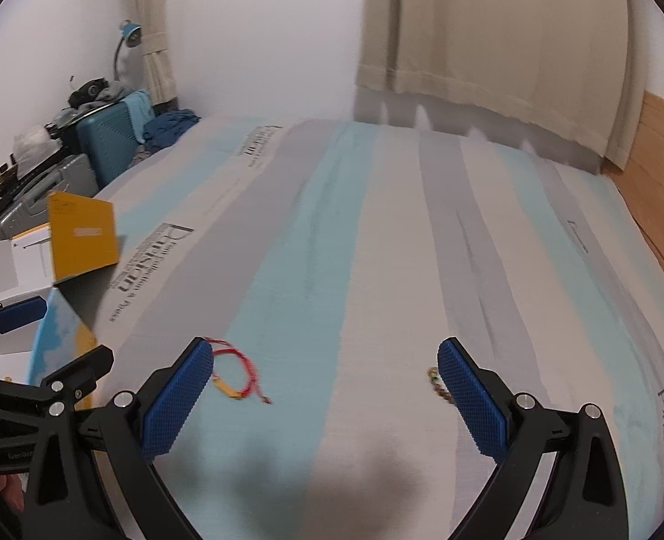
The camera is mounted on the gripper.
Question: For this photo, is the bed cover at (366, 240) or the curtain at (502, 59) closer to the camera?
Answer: The bed cover

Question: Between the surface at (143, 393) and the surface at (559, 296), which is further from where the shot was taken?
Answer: The surface at (559, 296)

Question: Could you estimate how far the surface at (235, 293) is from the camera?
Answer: ~39.5 centimeters

